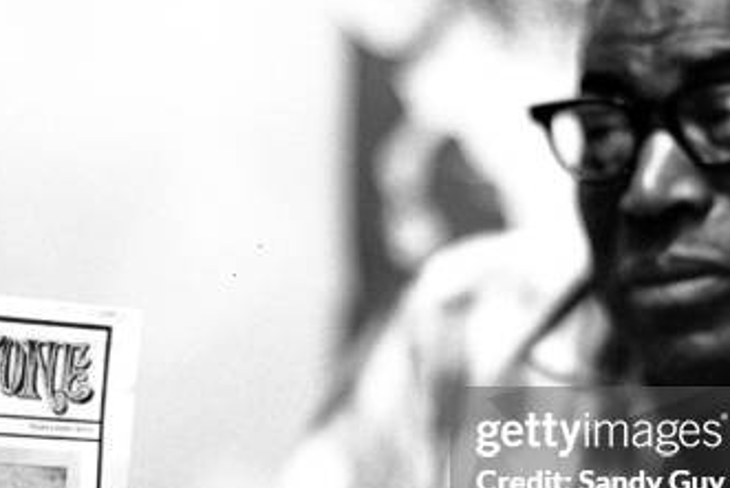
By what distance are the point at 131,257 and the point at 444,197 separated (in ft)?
0.73

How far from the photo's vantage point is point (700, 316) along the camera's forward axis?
94 centimetres

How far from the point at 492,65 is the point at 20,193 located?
0.34 metres

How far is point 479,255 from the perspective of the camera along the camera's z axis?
0.98 m

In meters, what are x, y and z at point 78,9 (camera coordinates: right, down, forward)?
(-0.20, -0.16, 0.97)

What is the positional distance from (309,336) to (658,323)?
24 cm

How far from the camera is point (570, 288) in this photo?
98 cm

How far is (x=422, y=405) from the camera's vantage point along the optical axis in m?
0.97

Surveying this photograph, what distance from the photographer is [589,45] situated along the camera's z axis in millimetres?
964

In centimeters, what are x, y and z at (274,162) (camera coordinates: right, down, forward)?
(-6, -6, 96)

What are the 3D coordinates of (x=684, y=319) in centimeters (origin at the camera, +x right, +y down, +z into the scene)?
(22, 5, 94)

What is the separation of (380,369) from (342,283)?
7 centimetres

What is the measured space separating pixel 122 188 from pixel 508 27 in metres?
0.29

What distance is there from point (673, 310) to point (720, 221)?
0.22ft

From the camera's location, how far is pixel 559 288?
0.98 metres

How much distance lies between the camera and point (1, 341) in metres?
0.94

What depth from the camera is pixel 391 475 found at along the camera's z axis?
0.97 m

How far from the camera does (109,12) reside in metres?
0.97
